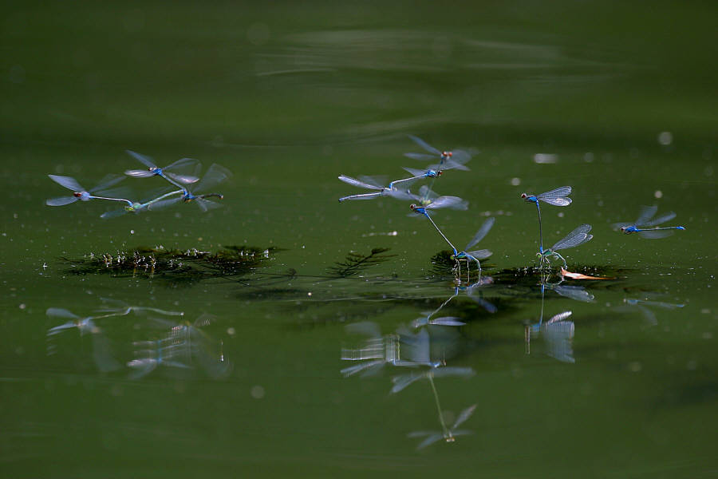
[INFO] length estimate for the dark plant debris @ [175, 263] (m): 0.102
